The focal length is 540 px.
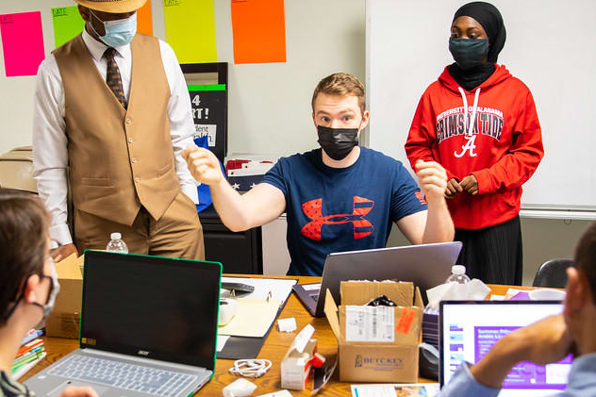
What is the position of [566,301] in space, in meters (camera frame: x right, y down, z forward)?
(0.34, 0.13, 0.69)

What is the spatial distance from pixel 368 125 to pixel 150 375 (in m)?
1.98

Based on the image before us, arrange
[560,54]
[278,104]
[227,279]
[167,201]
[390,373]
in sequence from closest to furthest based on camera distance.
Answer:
[390,373], [227,279], [167,201], [560,54], [278,104]

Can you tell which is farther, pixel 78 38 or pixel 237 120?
pixel 237 120

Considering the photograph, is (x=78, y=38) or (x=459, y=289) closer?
(x=459, y=289)

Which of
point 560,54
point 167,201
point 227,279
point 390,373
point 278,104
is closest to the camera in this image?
point 390,373

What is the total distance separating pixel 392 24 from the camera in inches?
108

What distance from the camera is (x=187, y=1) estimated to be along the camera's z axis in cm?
318

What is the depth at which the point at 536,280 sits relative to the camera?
1723mm

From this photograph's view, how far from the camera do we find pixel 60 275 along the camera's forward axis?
143cm

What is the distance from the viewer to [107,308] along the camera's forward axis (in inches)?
50.3

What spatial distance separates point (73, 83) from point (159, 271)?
3.52 ft

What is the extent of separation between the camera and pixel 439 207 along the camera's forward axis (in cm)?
163

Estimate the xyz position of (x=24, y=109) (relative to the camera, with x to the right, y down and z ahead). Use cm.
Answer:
(-179, -58, 359)

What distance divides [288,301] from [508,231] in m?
1.21

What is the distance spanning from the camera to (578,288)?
664 millimetres

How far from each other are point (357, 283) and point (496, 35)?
1513 millimetres

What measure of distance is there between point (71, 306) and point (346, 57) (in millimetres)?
2106

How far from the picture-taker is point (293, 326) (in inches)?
56.0

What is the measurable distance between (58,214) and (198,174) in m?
0.76

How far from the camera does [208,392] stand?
1136 millimetres

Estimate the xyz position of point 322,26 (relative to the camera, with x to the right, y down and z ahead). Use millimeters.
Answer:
(138, -944, 3022)

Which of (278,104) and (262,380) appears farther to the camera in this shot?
(278,104)
